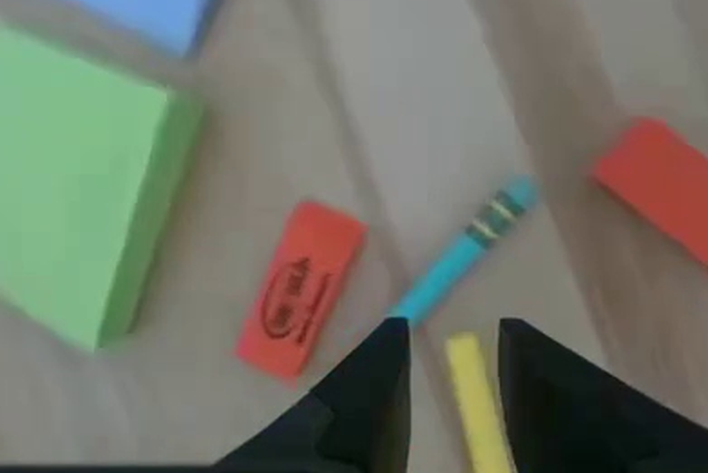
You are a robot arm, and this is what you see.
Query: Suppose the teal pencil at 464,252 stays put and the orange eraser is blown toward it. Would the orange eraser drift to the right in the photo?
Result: yes
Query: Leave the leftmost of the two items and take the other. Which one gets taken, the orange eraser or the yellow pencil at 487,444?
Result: the yellow pencil
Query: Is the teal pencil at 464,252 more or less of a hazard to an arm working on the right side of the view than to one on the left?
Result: more
